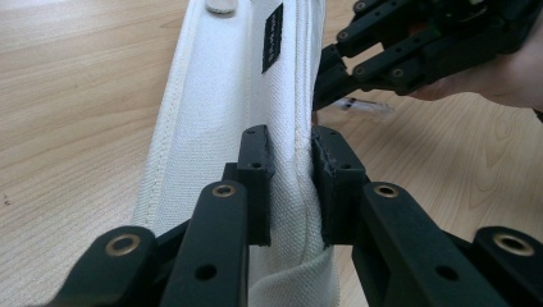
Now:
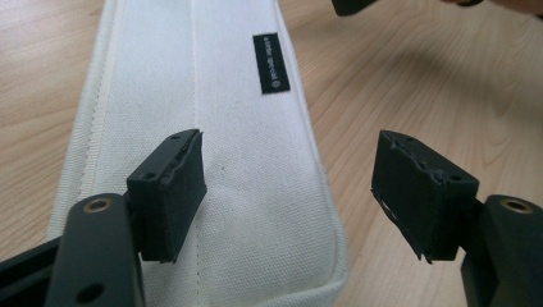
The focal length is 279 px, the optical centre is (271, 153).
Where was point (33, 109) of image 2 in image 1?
[115, 104]
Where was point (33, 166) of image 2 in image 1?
[114, 153]
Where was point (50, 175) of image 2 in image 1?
[126, 162]
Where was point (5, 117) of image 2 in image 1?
[94, 108]
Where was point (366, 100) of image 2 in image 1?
[380, 135]
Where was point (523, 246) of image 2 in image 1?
on the gripper
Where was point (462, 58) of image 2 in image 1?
[467, 109]
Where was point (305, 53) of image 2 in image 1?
hidden
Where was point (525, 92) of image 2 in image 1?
[515, 148]
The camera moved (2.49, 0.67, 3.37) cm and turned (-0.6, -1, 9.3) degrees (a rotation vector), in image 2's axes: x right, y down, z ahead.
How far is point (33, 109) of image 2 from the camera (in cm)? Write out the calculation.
In image 1: (115, 104)
Lens distortion: small
Corrected for the turn = (115, 104) rotated by (0.6, 1, -9.3) degrees = (115, 127)
Disparity in x = 115 − 33 = 82 px
Pixels from centre = 115 − 271 = -156 px
Depth = (focal length × move right − pixels from centre × move ahead) ÷ disparity = (279 × 2.49 − (-156) × 3.37) ÷ 82 = (694.71 − (-525.72)) ÷ 82 = 1220.43 ÷ 82 = 14.9 cm
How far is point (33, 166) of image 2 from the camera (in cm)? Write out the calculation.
In image 1: (114, 153)
Lens distortion: small
Corrected for the turn = (114, 153) rotated by (0.6, 1, -9.3) degrees = (122, 175)
Disparity in x = 122 − 33 = 89 px
Pixels from centre = 122 − 271 = -149 px
Depth = (focal length × move right − pixels from centre × move ahead) ÷ disparity = (279 × 2.49 − (-149) × 3.37) ÷ 89 = (694.71 − (-502.13)) ÷ 89 = 1196.84 ÷ 89 = 13.4 cm
